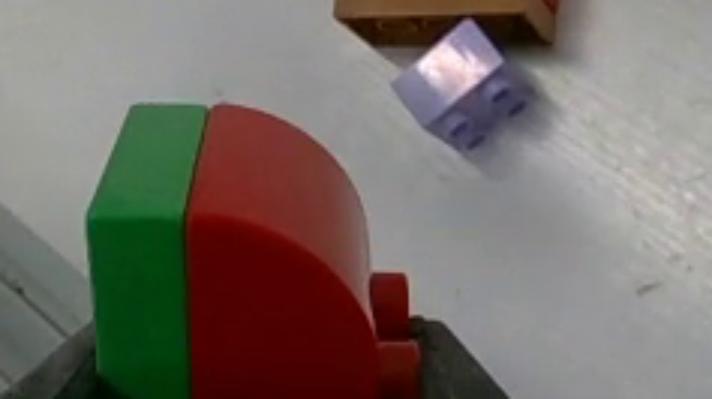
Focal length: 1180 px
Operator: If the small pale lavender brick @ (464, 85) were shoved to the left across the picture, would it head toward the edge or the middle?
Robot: the middle
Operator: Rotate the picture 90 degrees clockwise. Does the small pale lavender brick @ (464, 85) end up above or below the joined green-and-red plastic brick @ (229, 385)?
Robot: below
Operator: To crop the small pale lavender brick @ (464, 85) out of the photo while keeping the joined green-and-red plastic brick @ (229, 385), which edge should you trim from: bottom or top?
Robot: top
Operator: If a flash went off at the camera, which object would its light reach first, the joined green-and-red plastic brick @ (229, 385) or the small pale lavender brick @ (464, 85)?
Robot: the joined green-and-red plastic brick
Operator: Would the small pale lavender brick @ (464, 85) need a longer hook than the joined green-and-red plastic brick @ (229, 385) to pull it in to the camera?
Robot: yes
